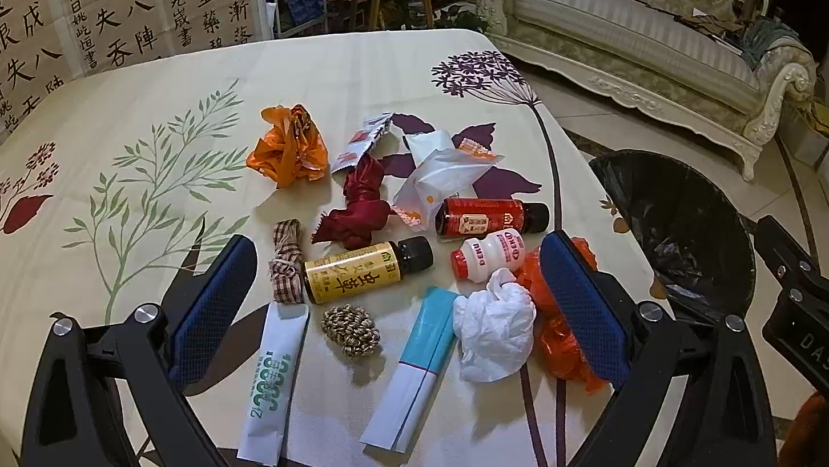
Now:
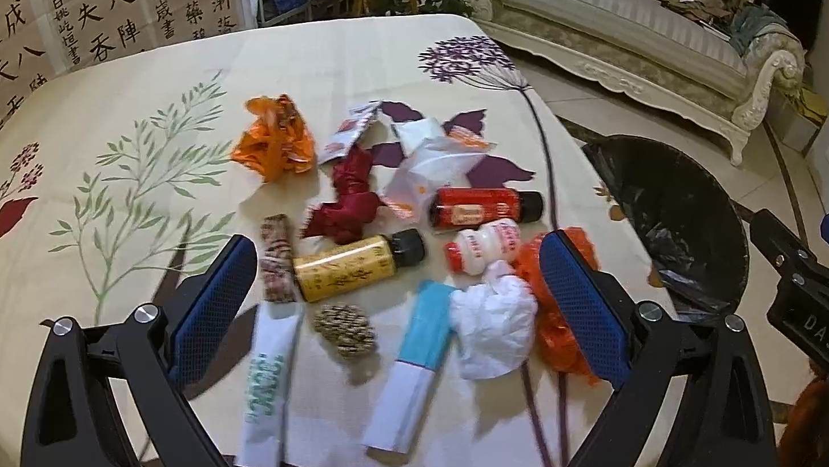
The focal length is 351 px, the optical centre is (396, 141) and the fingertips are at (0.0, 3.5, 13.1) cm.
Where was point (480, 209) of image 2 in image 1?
[486, 219]
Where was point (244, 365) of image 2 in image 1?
[252, 362]
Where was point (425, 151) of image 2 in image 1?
[434, 162]
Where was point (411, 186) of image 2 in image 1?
[420, 195]
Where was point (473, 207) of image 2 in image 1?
[479, 217]
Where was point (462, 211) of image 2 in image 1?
[468, 220]
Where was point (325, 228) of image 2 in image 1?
[335, 233]
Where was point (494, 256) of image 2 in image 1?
[497, 264]
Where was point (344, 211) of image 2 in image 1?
[354, 218]
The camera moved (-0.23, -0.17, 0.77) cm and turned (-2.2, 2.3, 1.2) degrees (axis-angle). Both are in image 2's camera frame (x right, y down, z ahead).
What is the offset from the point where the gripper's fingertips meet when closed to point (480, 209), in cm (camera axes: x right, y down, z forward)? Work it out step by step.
In image 1: (486, 219)
Lens distortion: small
Without the rotation = (486, 219) rotated by (2.2, -2.3, -1.2) degrees = (472, 203)
Shift in x = 472 - 480 = -8 px, too small to triangulate
Depth by eye: about 19.0 cm
Right of the camera: about 4.7 cm
Down from the camera: about 3.8 cm
Offset = (right, down, depth) - fingertips = (4.7, 3.8, 19.0) - (0.0, 3.5, 13.1) = (4.7, 0.3, 5.9) cm
Would the fingertips close on that exact spot? no
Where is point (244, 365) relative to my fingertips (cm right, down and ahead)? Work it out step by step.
In image 1: (252, 362)
Lens distortion: noticeable, but triangulation still works here
Without the rotation = (252, 362) rotated by (2.2, -2.3, -1.2) degrees = (243, 350)
Shift in y = 350 - 365 = -15 px
Pixels from centre = 350 - 141 = 209 px
Depth = (focal length * move down - pixels from centre * move ahead) / shift = (351 * (-0.17) - 209 * 0.77) / (-15) = (-59.67 - 160.93) / (-15) = -220.6 / (-15) = 14.7 cm
Right of the camera: about -8.2 cm
Down from the camera: about 12.0 cm
Offset = (right, down, depth) - fingertips = (-8.2, 12.0, 14.7) - (0.0, 3.5, 13.1) = (-8.2, 8.5, 1.6) cm
Would the fingertips close on that exact spot? no
